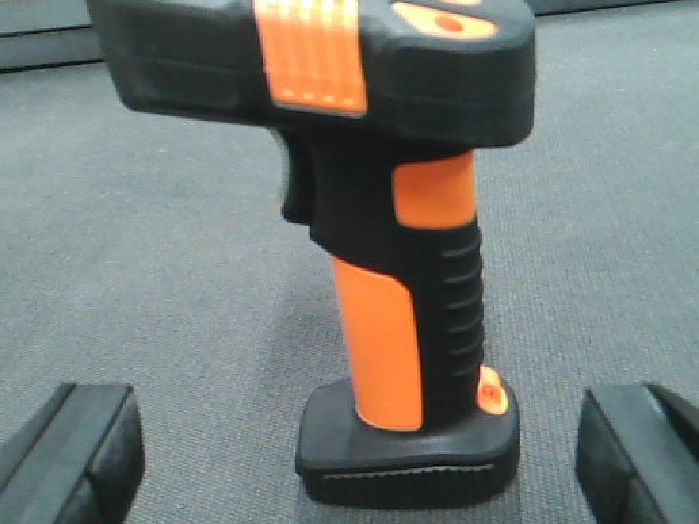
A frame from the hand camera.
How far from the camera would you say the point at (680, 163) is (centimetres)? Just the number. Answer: 41.1
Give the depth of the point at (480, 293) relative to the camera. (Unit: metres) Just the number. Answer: 0.202
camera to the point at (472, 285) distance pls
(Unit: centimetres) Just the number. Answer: 19.7
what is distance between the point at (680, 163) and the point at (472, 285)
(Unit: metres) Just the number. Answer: 0.280
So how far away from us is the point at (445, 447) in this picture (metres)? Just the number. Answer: 0.219
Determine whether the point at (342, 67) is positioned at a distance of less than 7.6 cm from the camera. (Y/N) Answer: N
